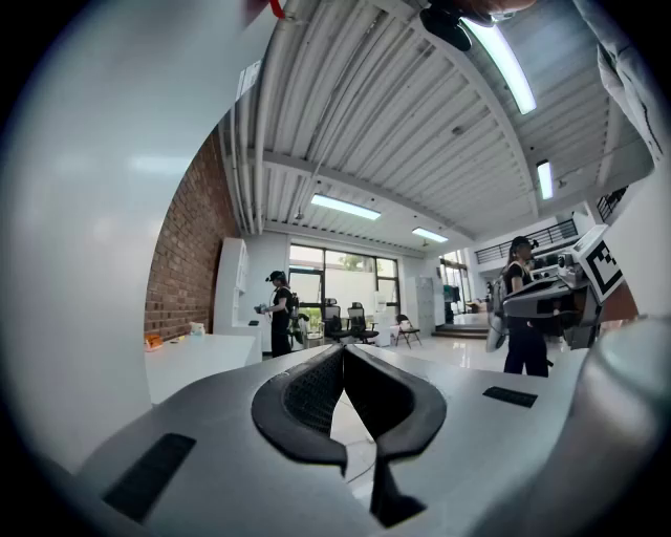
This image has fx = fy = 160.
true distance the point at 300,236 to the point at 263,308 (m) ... 2.11
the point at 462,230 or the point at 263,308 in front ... point at 263,308
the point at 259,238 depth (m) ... 3.24
